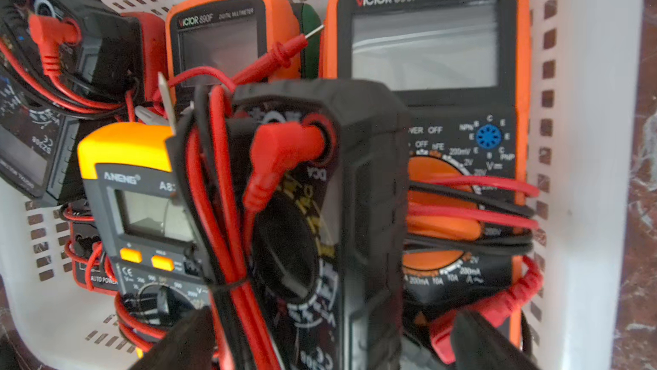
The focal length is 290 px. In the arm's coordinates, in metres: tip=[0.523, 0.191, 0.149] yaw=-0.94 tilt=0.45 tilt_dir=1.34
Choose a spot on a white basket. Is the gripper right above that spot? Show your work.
White basket: pixel (588, 120)
Spot straight below the gripper: (333, 321)
Gap right in the image ≈ 0.078 m
Gap up in the image ≈ 0.062 m
Image right, in the arm's axes = (cos(yaw), sin(yaw)) = (cos(-0.94), sin(-0.94)) = (0.590, -0.808)
Image up, in the arm's axes = (-sin(yaw), cos(yaw)) = (0.808, 0.590)
Move = gap right · image right + gap up · image up = 0.078 · (0.590, -0.808) + 0.062 · (0.808, 0.590) = (0.096, -0.026) m
Target = tip + move = (0.523, 0.191) + (0.096, -0.026) = (0.619, 0.165) m
Length of the move = √(0.096² + (-0.026)²) = 0.099 m
Lined up (within 0.02 m)? 0.099 ≥ 0.02, so no
